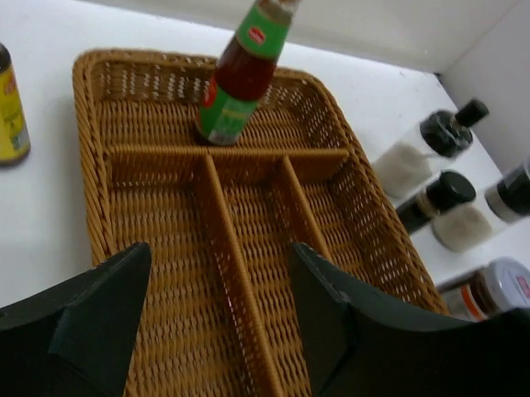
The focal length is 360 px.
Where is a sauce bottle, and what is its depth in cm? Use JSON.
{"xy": [247, 63], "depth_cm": 30.1}
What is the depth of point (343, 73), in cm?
60.3
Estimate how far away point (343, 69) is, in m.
0.611
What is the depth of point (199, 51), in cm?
49.3
